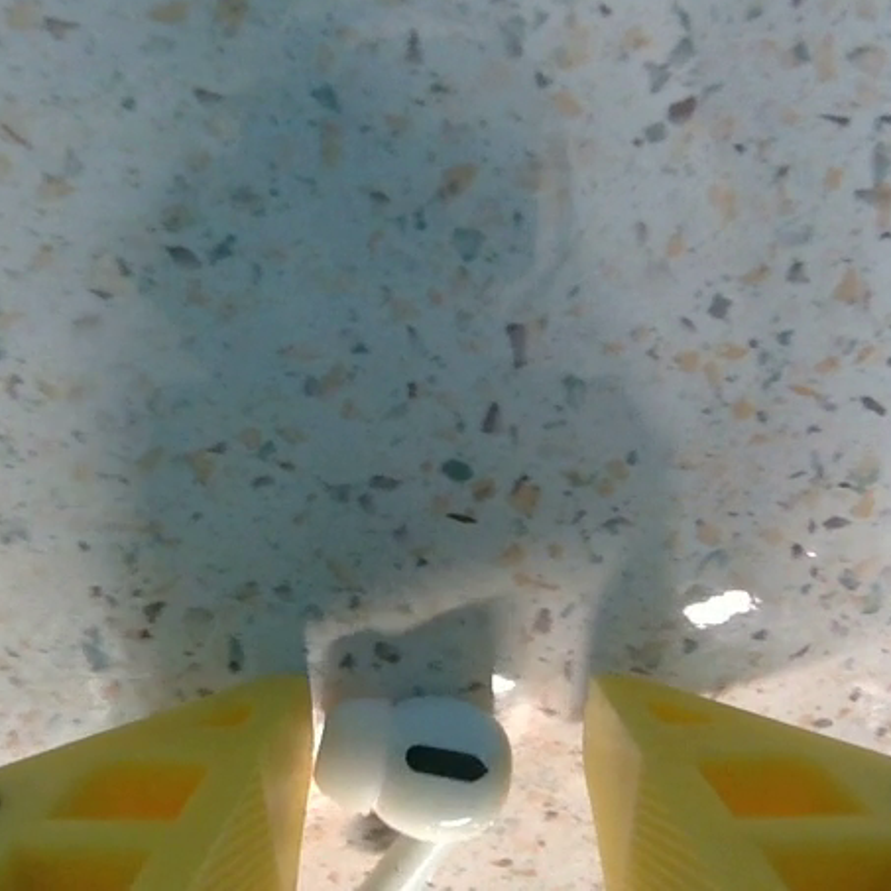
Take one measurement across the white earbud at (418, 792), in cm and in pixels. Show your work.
True size ≈ 2.0 cm
Opposite edges: (328, 796), (507, 790)
Size in the image = √((507 - 328)² + (796 - 790)²) = 179 px
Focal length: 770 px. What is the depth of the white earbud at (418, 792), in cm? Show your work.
Depth = focal length · true size / size in the image = 770 · 2.0 / 179 = 8.6 cm
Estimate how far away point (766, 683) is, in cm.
9.7
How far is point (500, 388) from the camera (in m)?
0.08
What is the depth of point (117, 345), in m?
0.08
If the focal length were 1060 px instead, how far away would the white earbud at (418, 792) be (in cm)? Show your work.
Depth = focal length · true size / size in the image = 1060 · 2.0 / 179 = 11.8 cm
